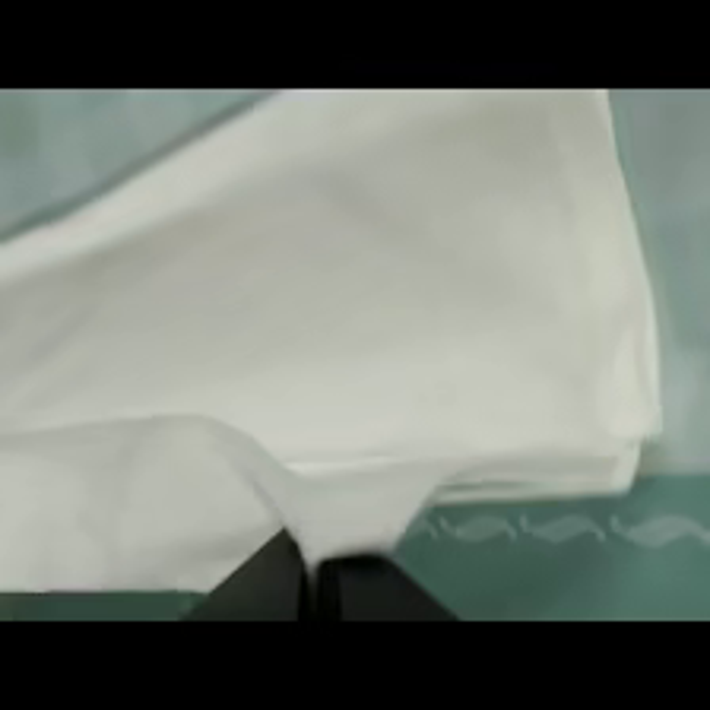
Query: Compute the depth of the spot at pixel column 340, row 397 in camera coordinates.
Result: The distance from the camera to the spot at pixel column 340, row 397 is 31.9 cm.
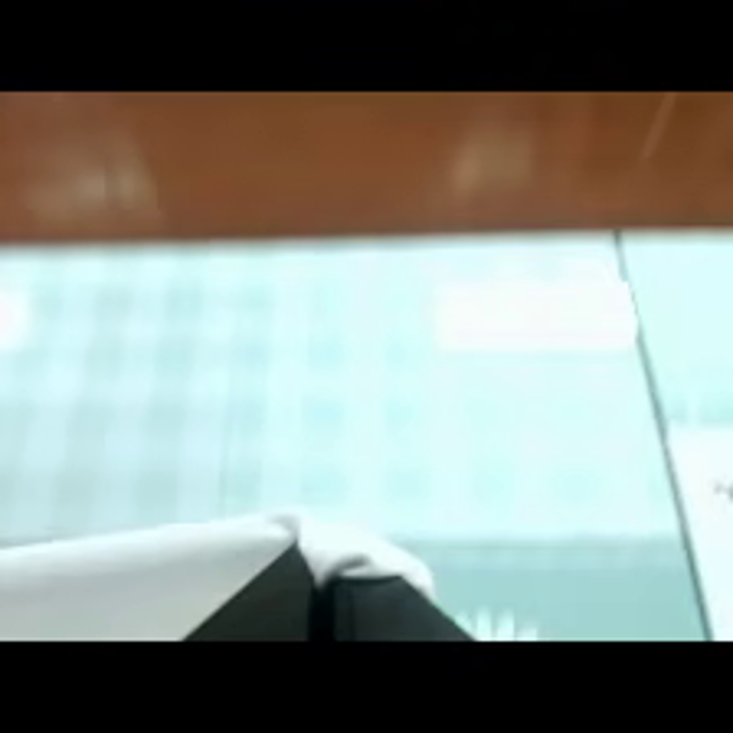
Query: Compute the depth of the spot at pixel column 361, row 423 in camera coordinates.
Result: The distance from the camera to the spot at pixel column 361, row 423 is 73.1 cm.
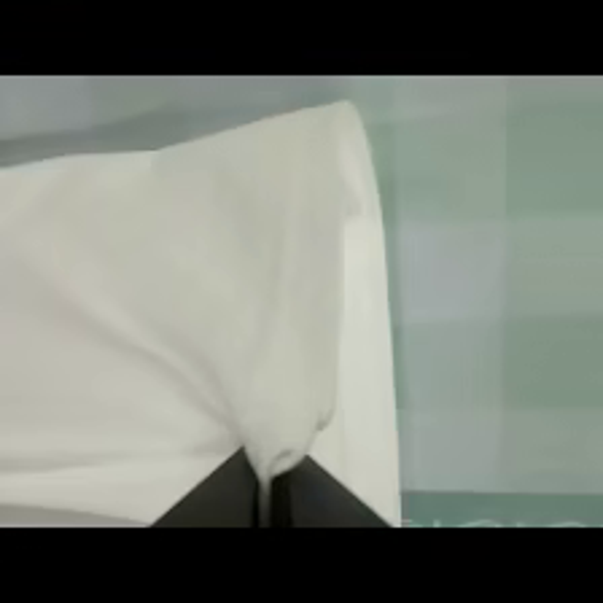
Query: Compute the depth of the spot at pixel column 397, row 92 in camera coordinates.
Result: The distance from the camera to the spot at pixel column 397, row 92 is 23.6 cm.
